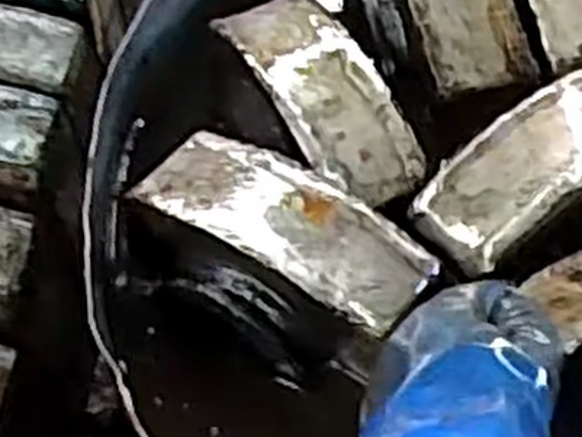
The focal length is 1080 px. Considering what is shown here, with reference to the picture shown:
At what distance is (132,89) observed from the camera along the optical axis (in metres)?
0.638

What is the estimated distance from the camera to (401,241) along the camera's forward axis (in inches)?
21.18

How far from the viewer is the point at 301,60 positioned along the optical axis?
23.45 inches

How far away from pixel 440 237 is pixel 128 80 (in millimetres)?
206

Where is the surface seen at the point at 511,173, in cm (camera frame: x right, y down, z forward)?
(11.4, -2.3, 55.0)

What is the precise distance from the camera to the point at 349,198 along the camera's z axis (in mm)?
545

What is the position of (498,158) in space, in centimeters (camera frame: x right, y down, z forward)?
(10.8, -3.1, 55.4)

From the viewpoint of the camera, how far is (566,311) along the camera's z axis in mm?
497

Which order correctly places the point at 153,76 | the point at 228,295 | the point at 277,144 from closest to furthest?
1. the point at 228,295
2. the point at 277,144
3. the point at 153,76

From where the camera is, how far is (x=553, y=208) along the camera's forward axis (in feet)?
1.748

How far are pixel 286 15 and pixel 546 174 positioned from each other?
18.3 centimetres

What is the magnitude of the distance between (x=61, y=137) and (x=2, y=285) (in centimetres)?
11.1

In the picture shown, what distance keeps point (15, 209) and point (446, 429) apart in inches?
14.19

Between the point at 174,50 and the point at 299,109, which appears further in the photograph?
the point at 174,50

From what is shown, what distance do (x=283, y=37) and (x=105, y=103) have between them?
4.13 inches

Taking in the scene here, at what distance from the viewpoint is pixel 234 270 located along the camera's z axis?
54.4 cm

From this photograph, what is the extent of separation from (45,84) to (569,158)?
329 millimetres

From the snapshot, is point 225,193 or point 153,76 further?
point 153,76

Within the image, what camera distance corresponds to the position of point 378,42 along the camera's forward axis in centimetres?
64.4

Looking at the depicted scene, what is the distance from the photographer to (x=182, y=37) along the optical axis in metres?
0.665

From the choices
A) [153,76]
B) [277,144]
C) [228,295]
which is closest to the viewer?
[228,295]

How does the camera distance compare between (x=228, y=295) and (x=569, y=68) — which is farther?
(x=569, y=68)

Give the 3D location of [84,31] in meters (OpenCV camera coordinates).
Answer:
(-0.136, -0.125, 0.728)
